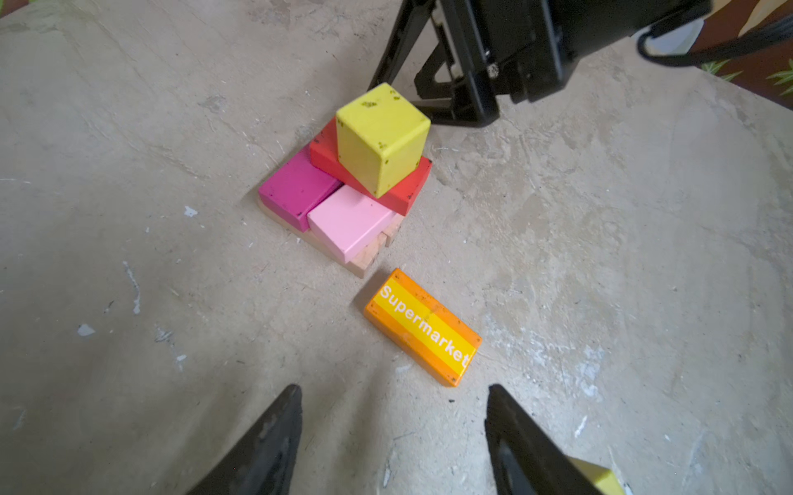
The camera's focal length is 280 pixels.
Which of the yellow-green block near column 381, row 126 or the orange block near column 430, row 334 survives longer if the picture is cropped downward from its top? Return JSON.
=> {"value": "the orange block"}
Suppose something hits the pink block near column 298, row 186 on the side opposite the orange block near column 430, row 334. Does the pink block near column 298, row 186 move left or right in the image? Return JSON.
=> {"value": "right"}
